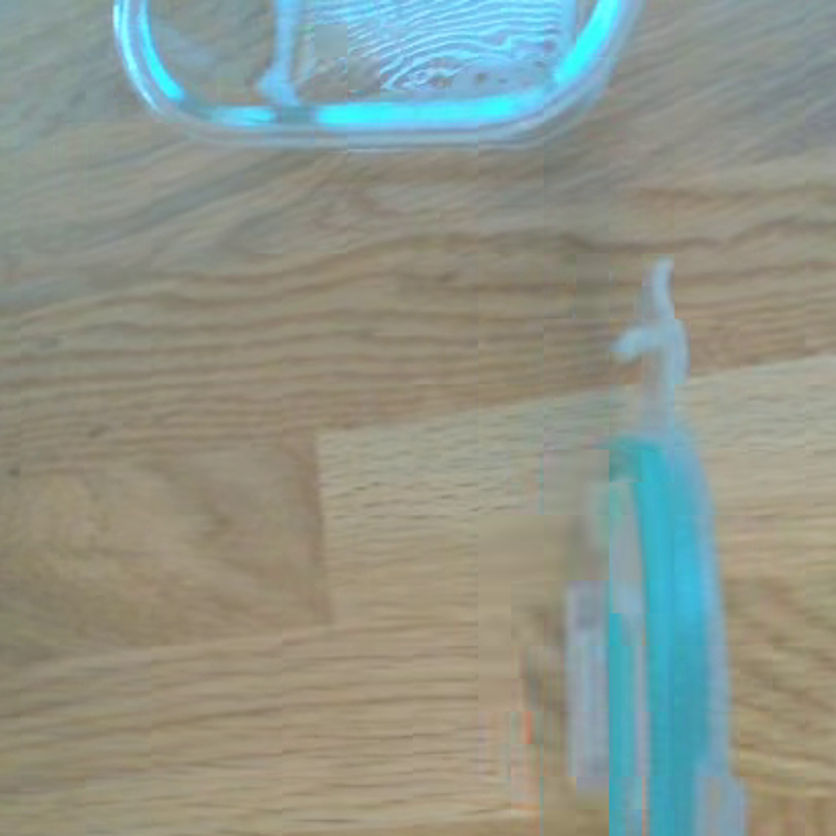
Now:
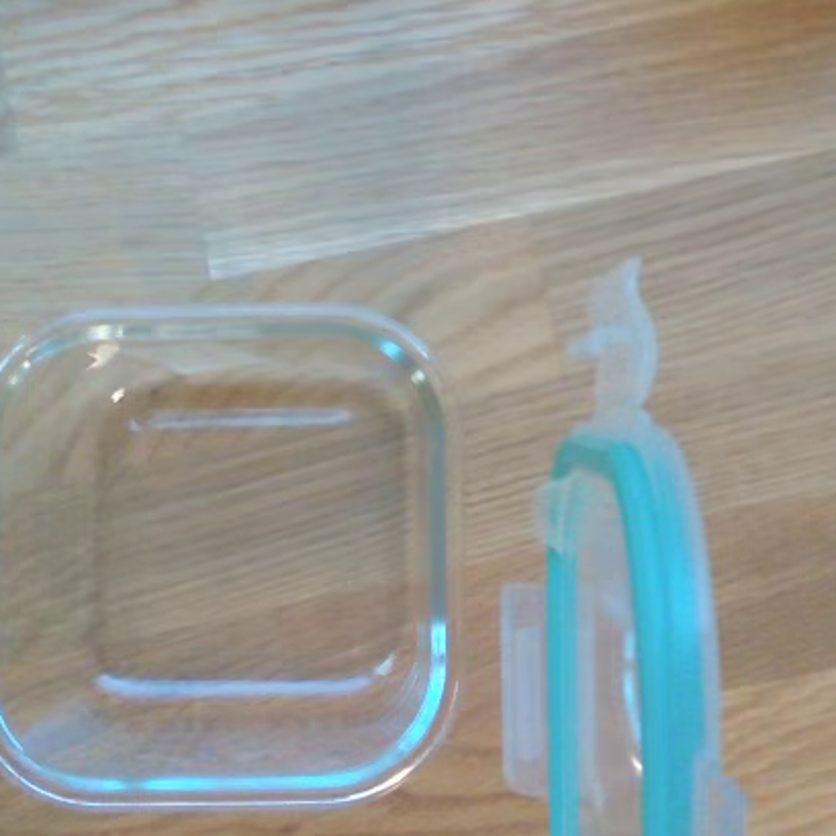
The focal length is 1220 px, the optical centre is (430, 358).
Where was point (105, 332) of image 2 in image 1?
out of view
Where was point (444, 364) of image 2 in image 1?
out of view
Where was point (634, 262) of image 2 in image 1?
out of view
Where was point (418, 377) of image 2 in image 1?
out of view
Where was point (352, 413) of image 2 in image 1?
out of view
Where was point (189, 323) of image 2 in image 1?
out of view
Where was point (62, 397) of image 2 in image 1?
out of view
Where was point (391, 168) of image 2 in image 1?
out of view
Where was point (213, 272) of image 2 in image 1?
out of view
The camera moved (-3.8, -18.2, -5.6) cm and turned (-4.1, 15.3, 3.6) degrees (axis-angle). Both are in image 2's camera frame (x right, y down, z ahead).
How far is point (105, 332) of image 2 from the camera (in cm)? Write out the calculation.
Match in image 1: out of view, so can't triangulate
Estimated depth ≈ 37.9 cm
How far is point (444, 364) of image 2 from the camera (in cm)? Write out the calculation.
Match in image 1: out of view, so can't triangulate
Estimated depth ≈ 37.5 cm
